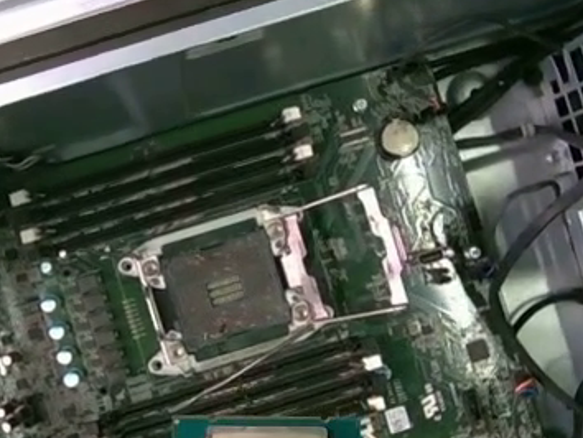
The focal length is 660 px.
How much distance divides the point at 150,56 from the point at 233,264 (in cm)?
16.4

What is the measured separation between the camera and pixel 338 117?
364mm

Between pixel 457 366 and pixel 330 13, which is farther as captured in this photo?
pixel 457 366

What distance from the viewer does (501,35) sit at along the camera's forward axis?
0.384 meters

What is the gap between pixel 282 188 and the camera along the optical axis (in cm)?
35.6

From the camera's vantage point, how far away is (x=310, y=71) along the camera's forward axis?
0.332 meters

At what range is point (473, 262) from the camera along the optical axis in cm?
36.6

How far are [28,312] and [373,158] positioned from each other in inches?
8.04

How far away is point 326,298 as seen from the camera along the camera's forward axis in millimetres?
356

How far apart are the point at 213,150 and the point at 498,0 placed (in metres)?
0.154

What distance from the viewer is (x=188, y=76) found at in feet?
0.903

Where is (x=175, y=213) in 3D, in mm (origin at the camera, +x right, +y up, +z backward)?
(-63, 3, -348)

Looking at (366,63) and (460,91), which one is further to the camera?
(460,91)

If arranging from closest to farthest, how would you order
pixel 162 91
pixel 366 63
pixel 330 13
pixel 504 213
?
pixel 330 13 < pixel 162 91 < pixel 366 63 < pixel 504 213

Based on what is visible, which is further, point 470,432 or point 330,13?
point 470,432

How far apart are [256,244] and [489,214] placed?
0.446ft

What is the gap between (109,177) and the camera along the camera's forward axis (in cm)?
34.5

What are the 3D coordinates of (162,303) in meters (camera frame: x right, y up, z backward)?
(-0.069, -0.046, -0.345)

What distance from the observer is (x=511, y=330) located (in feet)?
1.174

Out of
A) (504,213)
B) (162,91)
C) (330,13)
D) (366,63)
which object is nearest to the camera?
(330,13)

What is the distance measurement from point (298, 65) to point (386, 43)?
42mm

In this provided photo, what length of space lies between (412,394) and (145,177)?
0.612 feet

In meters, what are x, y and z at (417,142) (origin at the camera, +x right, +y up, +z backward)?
(0.067, 0.041, -0.361)
